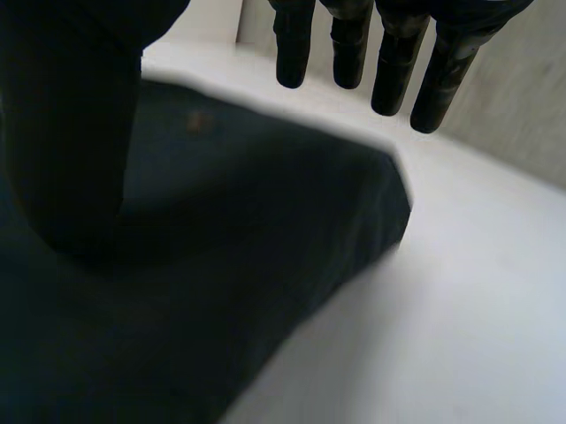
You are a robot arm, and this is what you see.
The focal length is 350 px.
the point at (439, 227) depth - 320 millimetres.
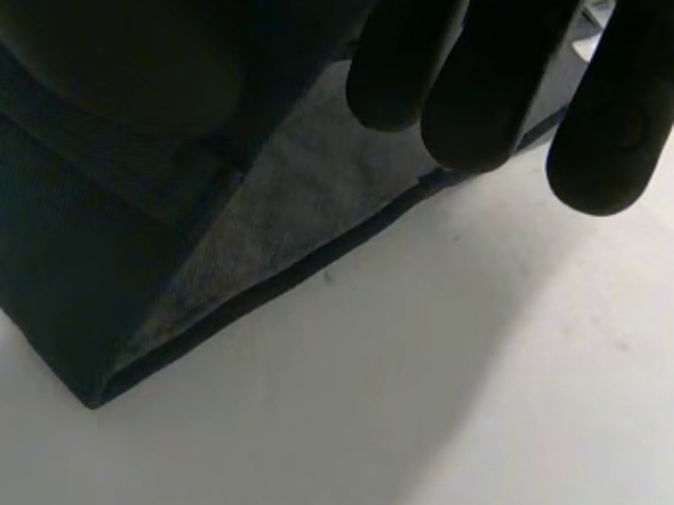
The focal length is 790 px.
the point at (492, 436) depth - 159 millimetres.
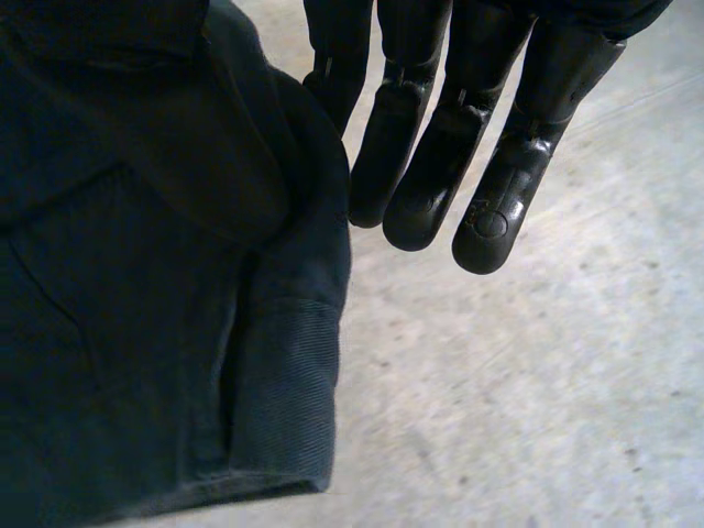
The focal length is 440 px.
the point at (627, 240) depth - 692 millimetres.
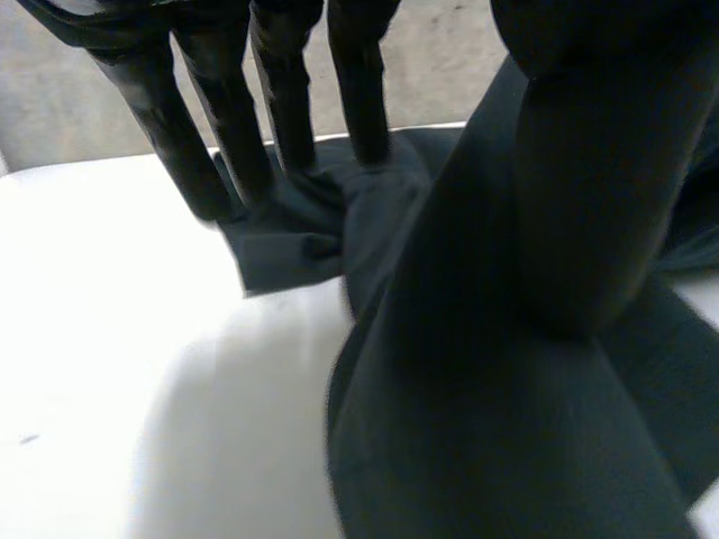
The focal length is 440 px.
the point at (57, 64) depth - 614 millimetres.
